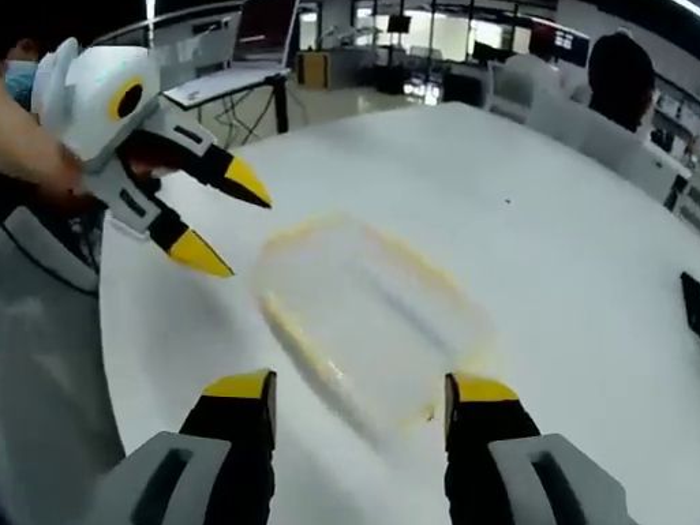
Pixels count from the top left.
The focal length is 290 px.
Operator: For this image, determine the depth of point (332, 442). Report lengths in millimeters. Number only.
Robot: 182
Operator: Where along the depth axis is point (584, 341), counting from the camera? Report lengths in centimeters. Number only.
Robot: 22.5
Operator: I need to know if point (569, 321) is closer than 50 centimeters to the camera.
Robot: Yes
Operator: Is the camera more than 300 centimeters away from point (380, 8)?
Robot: Yes
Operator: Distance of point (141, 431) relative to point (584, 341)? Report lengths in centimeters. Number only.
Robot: 43.6
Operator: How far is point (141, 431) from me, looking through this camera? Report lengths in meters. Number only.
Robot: 0.167
